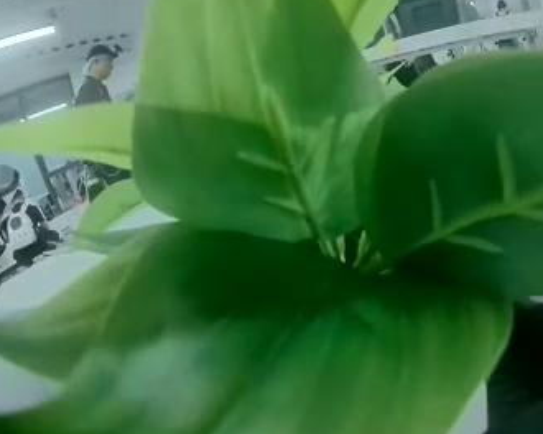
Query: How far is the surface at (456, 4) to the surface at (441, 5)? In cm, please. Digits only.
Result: 5.7
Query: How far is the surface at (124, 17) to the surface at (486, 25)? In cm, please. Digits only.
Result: 424.9
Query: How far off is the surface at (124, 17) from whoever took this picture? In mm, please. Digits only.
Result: 2703
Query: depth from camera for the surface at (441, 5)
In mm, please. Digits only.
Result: 541
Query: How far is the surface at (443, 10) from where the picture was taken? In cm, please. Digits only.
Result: 54.8
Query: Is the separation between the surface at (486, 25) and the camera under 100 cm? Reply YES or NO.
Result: YES
